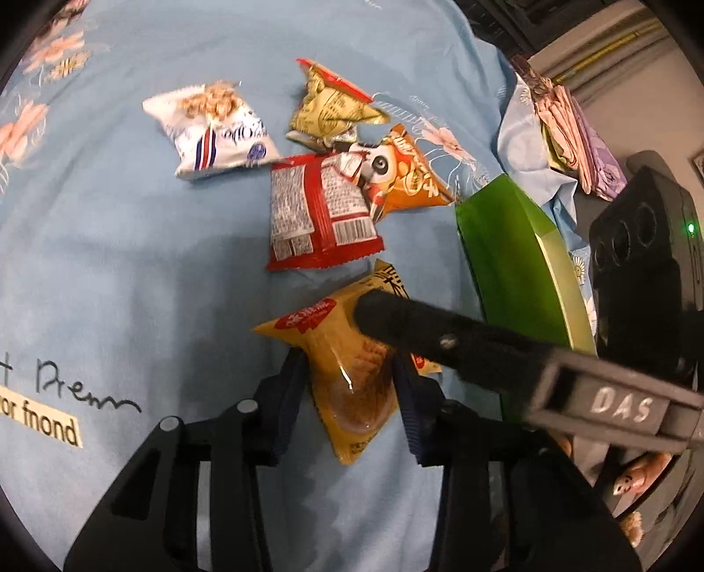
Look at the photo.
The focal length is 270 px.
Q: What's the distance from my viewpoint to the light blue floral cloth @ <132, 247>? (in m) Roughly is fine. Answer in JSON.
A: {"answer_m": 0.10}
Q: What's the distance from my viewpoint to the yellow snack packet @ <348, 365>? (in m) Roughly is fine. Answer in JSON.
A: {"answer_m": 0.11}
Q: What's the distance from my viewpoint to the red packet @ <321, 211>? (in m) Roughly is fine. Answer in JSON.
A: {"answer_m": 0.14}
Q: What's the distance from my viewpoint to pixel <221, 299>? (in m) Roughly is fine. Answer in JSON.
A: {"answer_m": 0.12}
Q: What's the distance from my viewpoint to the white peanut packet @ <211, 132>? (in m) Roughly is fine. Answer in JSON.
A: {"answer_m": 0.11}
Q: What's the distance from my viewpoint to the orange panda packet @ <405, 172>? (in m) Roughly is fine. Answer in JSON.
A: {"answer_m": 0.17}
